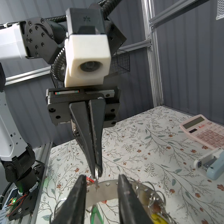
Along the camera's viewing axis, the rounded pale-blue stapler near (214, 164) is 32.5 cm out.
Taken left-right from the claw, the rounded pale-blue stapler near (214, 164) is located 29.4 cm to the right.
